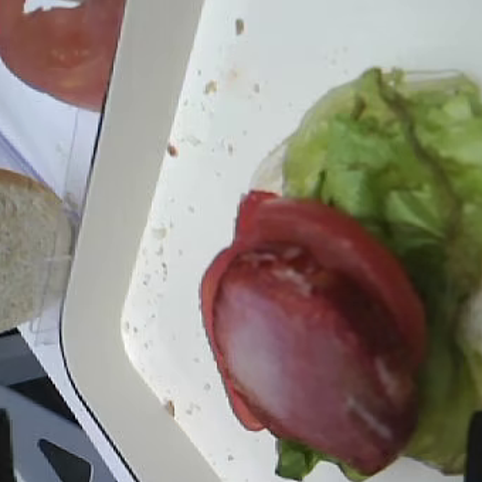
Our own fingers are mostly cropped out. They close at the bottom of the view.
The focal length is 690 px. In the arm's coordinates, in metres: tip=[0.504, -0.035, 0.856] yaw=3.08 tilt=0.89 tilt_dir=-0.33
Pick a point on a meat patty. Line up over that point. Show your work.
Meat patty: pixel (315, 359)
Where the gripper would land: (342, 426)
Offset right in the image ≈ -0.006 m
Offset up in the image ≈ 0.013 m
Image right, in the arm's axes = (cos(yaw), sin(yaw)) = (cos(3.08), sin(3.08)) = (-0.998, 0.062)
Image up, in the arm's axes = (-sin(yaw), cos(yaw)) = (-0.062, -0.998)
Move = offset right × image right + offset up × image up = -0.006 × (-0.998, 0.062) + 0.013 × (-0.062, -0.998) = (0.005, -0.013) m
Target = tip + move = (0.504, -0.035) + (0.005, -0.013) = (0.509, -0.048) m
Length of the move = √(0.005² + (-0.013)²) = 0.014 m
Lined up to begin with (within 0.02 m)? 0.014 < 0.02, so yes
